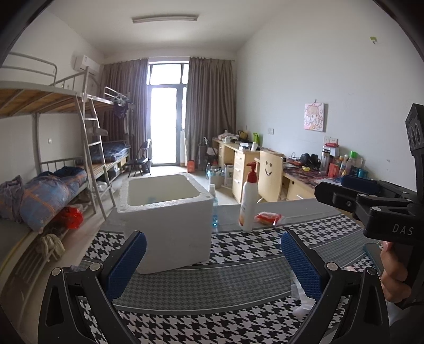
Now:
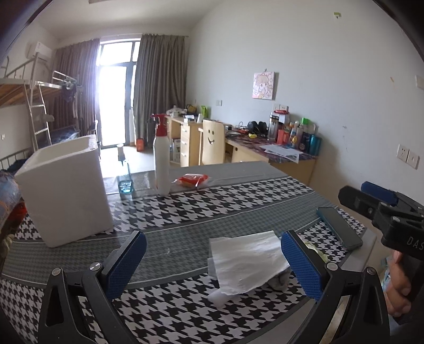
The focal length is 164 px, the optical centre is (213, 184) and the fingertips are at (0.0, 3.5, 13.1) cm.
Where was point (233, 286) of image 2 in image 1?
[311, 304]
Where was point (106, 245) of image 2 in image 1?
[206, 275]
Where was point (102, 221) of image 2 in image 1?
[201, 254]
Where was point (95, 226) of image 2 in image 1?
[195, 258]
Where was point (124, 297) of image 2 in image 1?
[230, 317]
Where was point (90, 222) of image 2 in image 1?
[191, 256]
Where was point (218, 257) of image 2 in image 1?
[299, 284]
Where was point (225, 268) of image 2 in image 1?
[305, 291]
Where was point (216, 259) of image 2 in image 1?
[298, 285]
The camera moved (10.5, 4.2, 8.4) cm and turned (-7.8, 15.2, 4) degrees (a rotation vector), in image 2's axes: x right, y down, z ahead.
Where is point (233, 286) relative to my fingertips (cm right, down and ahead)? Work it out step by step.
In image 1: (311, 304)
Lens distortion: too large to triangulate
Depth by eye ≈ 18.6 cm
Right of the camera ≈ 2.7 cm
Down from the camera ≈ 13.6 cm
Offset = (right, down, depth) − fingertips = (2.7, 13.6, 18.6) − (0.0, 3.5, 13.1) = (2.7, 10.1, 5.5) cm
Is that point where the fingertips would close? no
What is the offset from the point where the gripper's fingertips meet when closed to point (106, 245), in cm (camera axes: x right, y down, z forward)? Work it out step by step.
In image 1: (206, 275)
Lens distortion: too large to triangulate
Depth by eye ≈ 23.4 cm
Right of the camera ≈ -19.2 cm
Down from the camera ≈ 11.0 cm
Offset = (right, down, depth) − fingertips = (-19.2, 11.0, 23.4) − (0.0, 3.5, 13.1) = (-19.2, 7.5, 10.3) cm
Is that point where the fingertips would close? no
